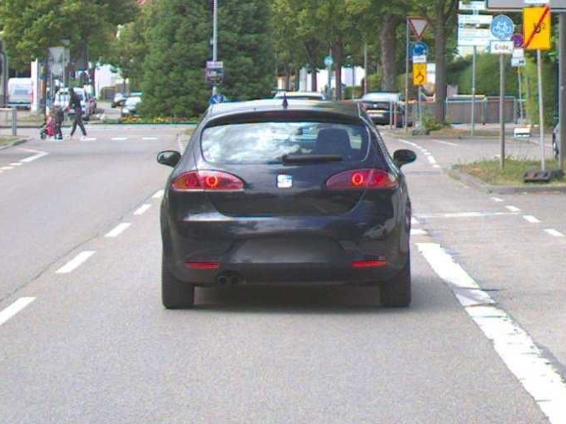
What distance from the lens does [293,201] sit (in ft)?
61.6

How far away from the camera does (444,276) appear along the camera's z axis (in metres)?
23.3

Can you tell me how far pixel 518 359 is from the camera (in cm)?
1623

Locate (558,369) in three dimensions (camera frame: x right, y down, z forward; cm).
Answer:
(150, 85, 1568)

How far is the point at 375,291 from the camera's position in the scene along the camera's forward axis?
63.1ft

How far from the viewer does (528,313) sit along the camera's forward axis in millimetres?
19565

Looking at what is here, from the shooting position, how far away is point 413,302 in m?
19.2

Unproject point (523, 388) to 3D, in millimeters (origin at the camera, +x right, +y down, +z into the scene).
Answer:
(1229, 895, 14679)

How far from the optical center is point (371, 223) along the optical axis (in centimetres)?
1889

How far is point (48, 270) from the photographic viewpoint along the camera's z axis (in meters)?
24.7

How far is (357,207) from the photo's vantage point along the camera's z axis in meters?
18.9
